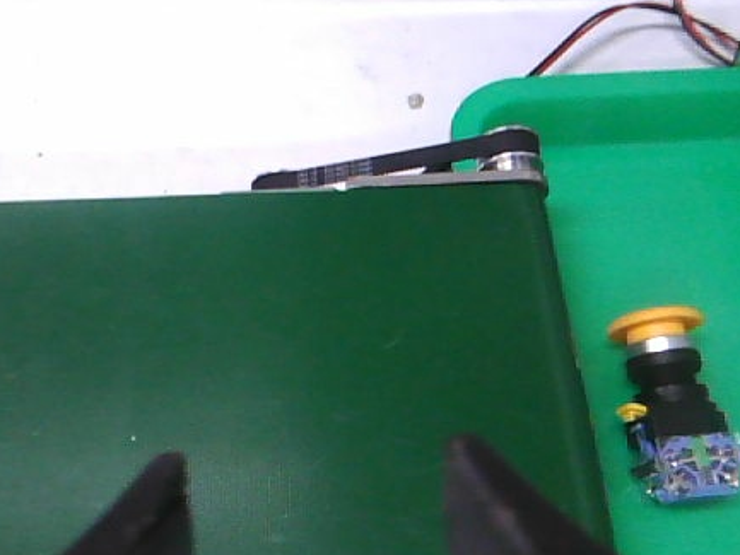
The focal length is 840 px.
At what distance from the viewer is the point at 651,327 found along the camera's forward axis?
0.351m

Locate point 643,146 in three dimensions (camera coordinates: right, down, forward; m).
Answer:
(0.133, -0.064, 0.426)

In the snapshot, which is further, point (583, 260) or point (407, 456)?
point (583, 260)

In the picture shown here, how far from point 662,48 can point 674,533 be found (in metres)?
0.250

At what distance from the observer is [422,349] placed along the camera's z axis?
0.300m

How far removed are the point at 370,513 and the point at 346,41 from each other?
26.9 cm

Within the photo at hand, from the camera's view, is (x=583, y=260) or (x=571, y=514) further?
(x=583, y=260)

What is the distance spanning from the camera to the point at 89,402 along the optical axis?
0.930 feet

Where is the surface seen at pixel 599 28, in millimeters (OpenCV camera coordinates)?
(121, -132, 460)

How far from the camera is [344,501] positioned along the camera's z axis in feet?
0.904

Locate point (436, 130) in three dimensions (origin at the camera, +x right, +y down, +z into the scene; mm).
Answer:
(33, -74, 428)

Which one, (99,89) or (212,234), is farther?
(99,89)

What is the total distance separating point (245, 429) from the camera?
283mm

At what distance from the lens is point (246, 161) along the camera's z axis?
1.354ft

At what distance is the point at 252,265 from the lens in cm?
30.9

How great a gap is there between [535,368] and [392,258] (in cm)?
6.4

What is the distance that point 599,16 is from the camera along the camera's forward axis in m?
0.435

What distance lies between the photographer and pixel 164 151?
0.412 meters

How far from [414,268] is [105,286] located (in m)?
0.114

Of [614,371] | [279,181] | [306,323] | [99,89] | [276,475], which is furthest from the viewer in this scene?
[99,89]

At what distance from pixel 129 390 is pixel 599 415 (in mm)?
198

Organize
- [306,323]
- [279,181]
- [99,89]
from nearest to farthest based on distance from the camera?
[306,323] → [279,181] → [99,89]

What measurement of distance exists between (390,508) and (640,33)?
30.7 cm
